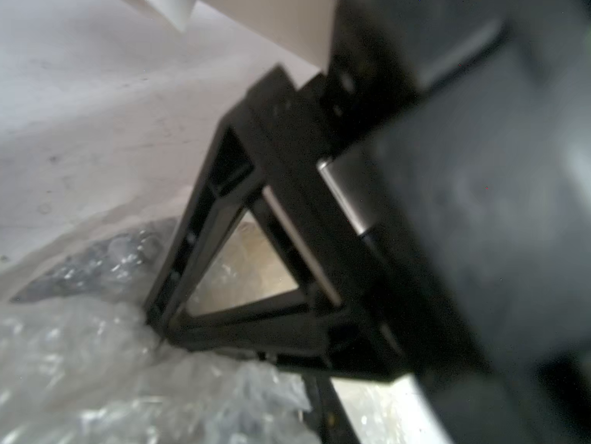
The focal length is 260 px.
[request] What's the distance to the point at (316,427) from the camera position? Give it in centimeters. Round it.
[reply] It's about 7 cm away.
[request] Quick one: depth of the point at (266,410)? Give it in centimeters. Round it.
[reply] The camera is 7 cm from the point at (266,410).
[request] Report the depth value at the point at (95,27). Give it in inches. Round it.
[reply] Approximately 5 in.
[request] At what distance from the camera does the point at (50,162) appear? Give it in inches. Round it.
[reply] 4 in, roughly.
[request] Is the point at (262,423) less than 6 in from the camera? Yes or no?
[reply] yes
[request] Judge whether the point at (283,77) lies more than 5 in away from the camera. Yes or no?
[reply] no
